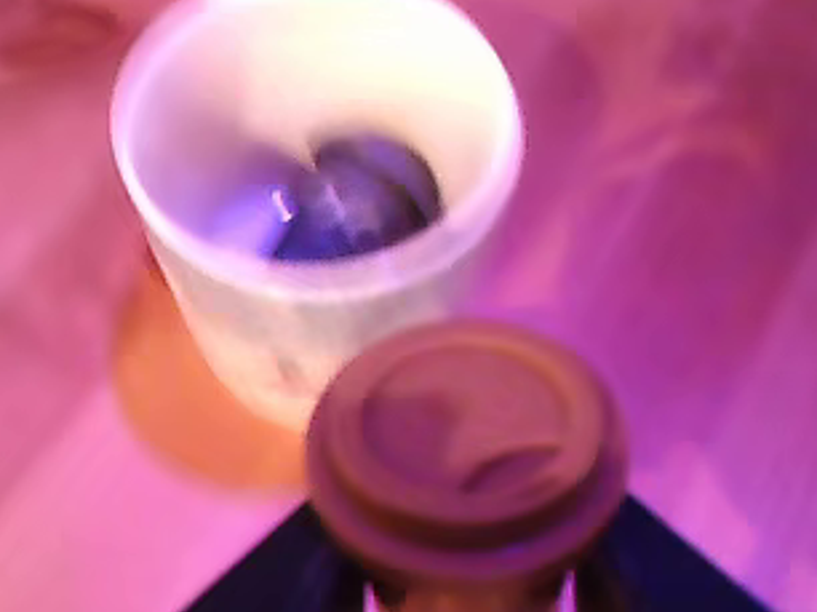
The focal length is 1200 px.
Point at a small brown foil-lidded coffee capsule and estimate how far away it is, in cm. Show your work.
Location: (465, 482)
Endpoints: (315, 411), (577, 554)
Apparent size = √((577 − 315)² + (554 − 411)²) = 298 px
Physical size ≈ 2.5 cm
Distance = focal length × physical size / apparent size = 1200 × 2.5 / 298 = 10.1 cm
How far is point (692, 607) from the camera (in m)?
0.094
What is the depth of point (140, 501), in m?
0.281
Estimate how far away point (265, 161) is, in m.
0.304
